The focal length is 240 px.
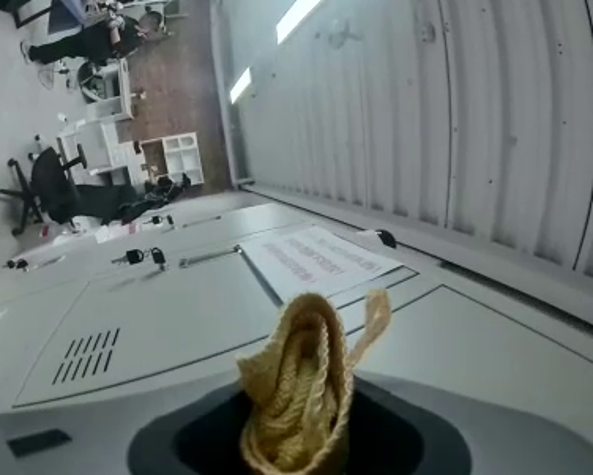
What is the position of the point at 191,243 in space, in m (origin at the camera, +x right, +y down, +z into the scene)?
(-0.208, 0.011, 0.454)

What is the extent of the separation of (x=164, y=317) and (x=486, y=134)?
1.416 meters

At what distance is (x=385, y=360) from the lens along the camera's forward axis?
146 millimetres

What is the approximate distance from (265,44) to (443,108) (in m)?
2.847

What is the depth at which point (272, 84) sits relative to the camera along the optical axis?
303.8 cm

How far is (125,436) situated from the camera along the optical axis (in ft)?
0.328

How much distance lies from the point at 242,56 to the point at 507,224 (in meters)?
4.686

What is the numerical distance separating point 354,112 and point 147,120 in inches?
171.27

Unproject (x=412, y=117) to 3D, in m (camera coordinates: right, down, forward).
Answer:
(0.710, -0.754, 1.320)

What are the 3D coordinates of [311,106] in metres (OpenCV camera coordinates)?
(0.148, -1.360, 2.326)

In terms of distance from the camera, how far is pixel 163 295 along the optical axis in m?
0.266

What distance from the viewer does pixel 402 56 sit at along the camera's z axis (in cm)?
122.6

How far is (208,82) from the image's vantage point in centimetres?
433.6

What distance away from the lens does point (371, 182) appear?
1816mm

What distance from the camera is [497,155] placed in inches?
36.13

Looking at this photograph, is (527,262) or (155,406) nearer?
(155,406)

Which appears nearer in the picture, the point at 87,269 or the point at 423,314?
the point at 423,314

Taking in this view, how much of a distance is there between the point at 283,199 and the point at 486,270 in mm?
2559

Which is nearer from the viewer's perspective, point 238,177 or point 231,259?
point 231,259

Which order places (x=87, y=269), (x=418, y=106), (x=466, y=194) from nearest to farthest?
(x=87, y=269) < (x=466, y=194) < (x=418, y=106)

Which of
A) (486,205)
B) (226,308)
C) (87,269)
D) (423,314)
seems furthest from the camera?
(486,205)

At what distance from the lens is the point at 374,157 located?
1.715 meters

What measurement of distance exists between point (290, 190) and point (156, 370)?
3.222m
